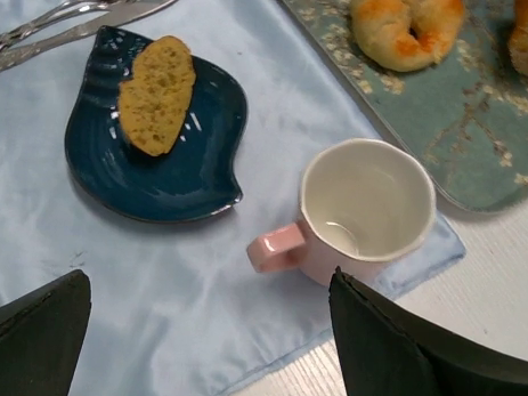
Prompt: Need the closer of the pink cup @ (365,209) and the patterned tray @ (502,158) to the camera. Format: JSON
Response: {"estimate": "pink cup"}

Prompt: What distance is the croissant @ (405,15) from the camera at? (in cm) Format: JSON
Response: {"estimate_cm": 41.1}

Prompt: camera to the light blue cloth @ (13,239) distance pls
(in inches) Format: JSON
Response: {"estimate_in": 14.6}

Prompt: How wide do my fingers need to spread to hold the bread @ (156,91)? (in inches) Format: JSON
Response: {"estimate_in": 2.4}

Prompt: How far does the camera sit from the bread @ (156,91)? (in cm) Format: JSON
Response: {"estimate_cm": 37.3}

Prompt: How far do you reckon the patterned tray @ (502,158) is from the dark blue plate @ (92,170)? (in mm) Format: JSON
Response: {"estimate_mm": 363}

